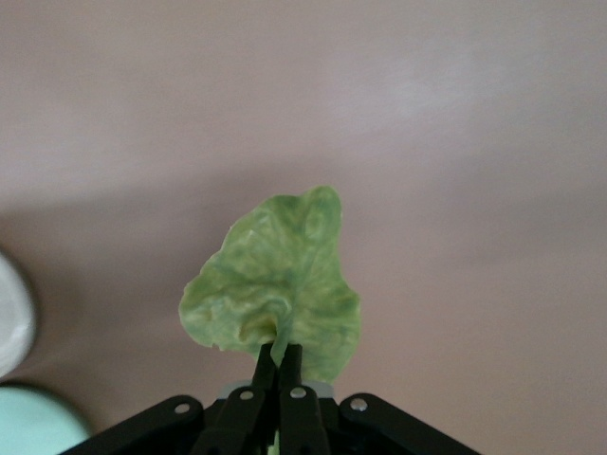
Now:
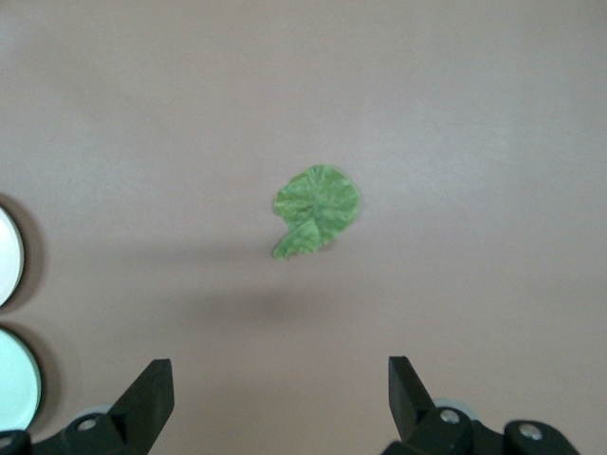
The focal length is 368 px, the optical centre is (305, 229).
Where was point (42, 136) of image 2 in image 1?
[7, 135]
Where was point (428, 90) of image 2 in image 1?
out of view
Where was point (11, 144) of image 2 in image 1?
out of view
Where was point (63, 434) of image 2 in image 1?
on the gripper
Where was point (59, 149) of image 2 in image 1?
[36, 150]
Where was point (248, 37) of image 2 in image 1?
out of view
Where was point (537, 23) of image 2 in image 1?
out of view
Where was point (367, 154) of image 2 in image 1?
[465, 103]
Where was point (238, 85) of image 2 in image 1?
[274, 26]
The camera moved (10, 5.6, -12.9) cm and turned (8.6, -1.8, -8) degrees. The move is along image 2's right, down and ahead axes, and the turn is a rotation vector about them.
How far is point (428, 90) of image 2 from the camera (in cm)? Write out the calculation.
Match in image 1: out of view, so can't triangulate
Estimated depth: about 48.9 cm
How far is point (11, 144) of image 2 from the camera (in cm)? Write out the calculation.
Match in image 1: out of view, so can't triangulate
Estimated depth: about 55.2 cm
